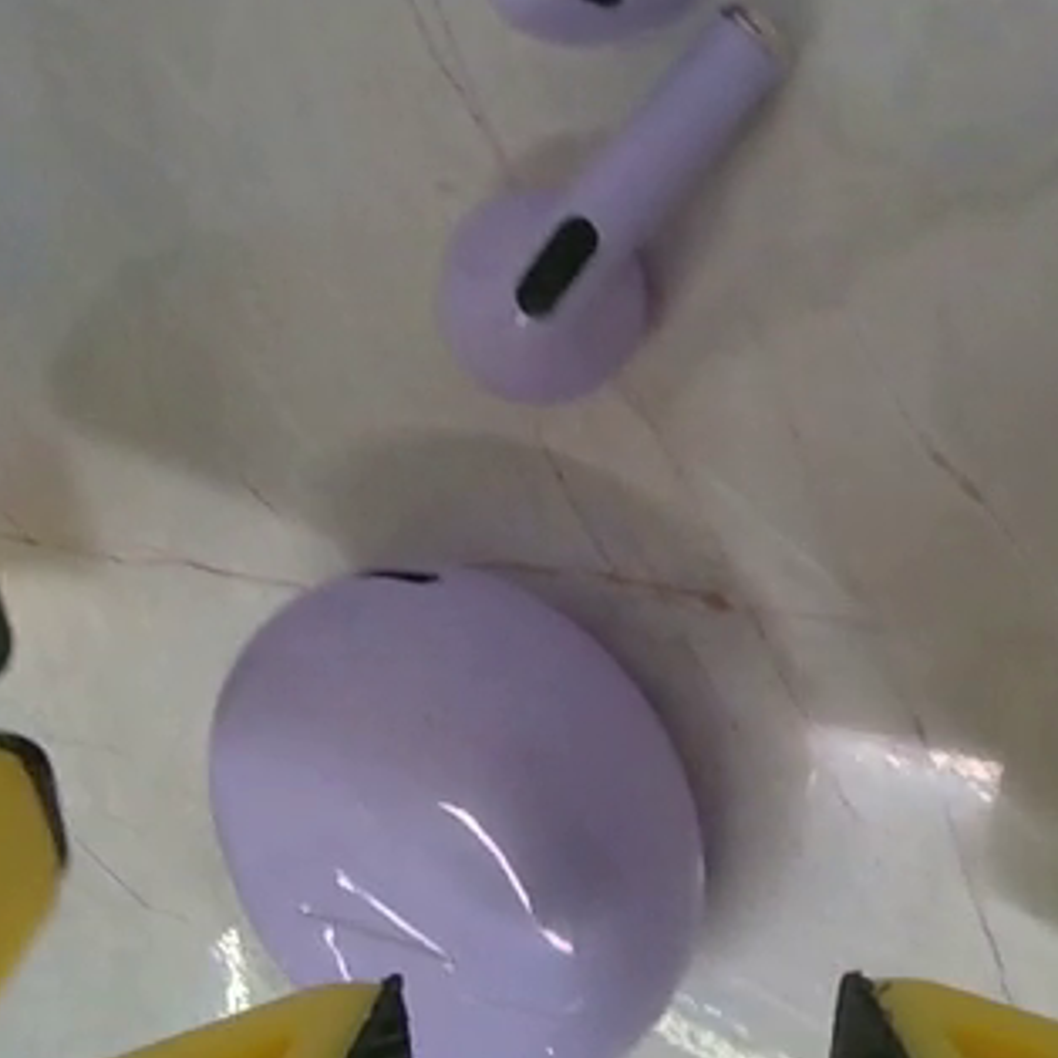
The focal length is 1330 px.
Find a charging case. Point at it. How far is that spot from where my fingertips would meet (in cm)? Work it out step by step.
Where the fingertips would meet: pixel (618, 1049), depth ~ 9.3 cm
Charging case: pixel (453, 823), depth ~ 10.6 cm
Forward = object depth - fingertip depth = 10.6 - 9.3 = 1.3 cm
Right of the fingertips ~ -1.3 cm
Down from the fingertips ~ -1.3 cm
Straight-line distance = sqrt(forward**2 + right**2 + down**2) = sqrt(1.3**2 + (-1.3)**2 + (-1.3)**2) = 2.3 cm
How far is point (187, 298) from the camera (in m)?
0.131
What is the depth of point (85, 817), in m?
0.176
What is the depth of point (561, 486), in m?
0.113
